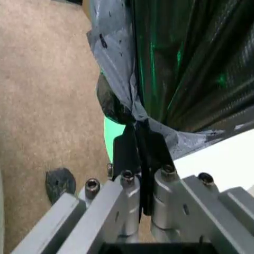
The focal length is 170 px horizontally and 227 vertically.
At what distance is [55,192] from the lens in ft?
1.130

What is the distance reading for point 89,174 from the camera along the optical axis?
0.411 meters

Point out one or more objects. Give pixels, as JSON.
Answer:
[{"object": "trash bin", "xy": [224, 153]}]

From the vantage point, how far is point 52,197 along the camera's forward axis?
13.44 inches

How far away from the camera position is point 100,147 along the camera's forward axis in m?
0.455
